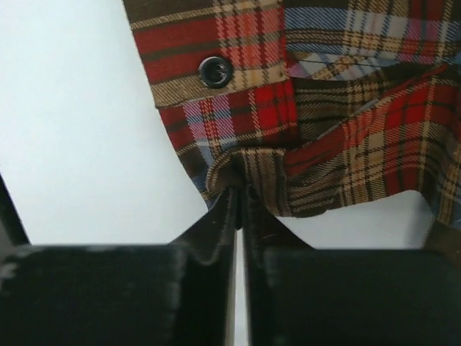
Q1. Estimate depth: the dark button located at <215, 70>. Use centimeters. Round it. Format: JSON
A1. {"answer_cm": 12}

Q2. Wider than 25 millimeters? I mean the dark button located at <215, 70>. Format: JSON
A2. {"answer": false}

